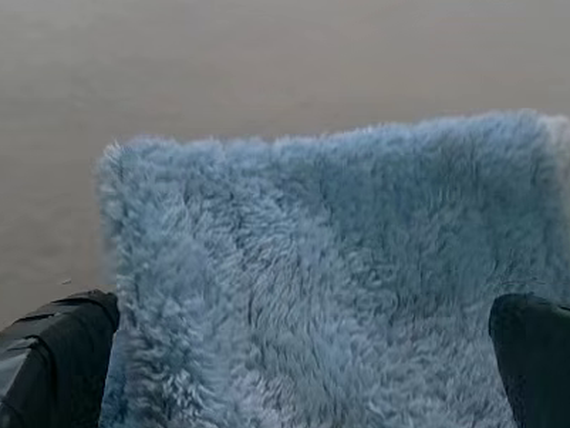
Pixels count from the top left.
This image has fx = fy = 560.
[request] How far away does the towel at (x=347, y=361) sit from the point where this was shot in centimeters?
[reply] 11.5 cm
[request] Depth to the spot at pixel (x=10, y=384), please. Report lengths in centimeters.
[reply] 6.1 cm
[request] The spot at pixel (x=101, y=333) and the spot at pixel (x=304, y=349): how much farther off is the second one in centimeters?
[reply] 2.3 cm
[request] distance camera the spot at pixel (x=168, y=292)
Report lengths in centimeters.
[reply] 10.4 cm
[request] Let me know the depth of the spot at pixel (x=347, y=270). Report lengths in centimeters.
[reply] 12.6 cm
